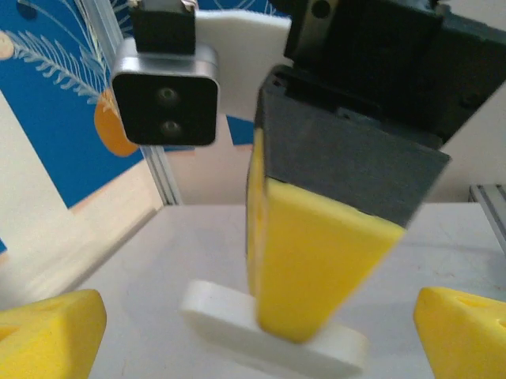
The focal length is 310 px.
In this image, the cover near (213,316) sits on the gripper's left.
